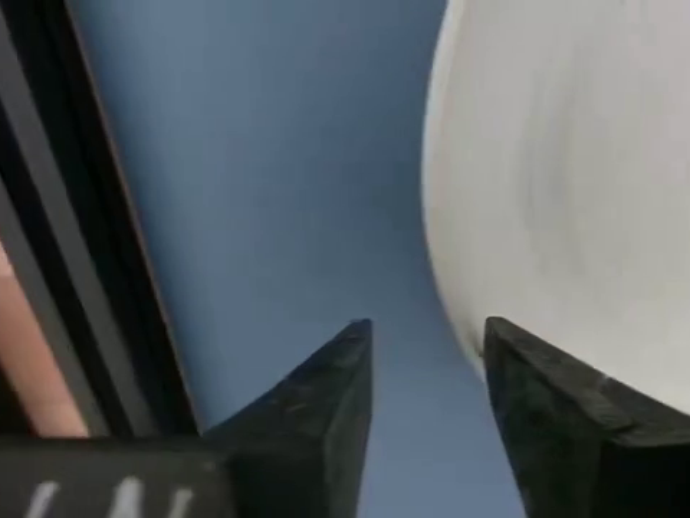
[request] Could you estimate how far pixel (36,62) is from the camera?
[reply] That's 9.8 centimeters.
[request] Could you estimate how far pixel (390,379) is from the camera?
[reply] That's 14.0 centimeters.
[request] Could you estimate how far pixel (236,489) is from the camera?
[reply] That's 3.6 centimeters.
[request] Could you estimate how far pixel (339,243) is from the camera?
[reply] That's 12.0 centimeters.
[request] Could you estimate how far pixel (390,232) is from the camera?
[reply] That's 11.8 centimeters.
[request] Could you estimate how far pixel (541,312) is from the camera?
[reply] That's 11.7 centimeters.
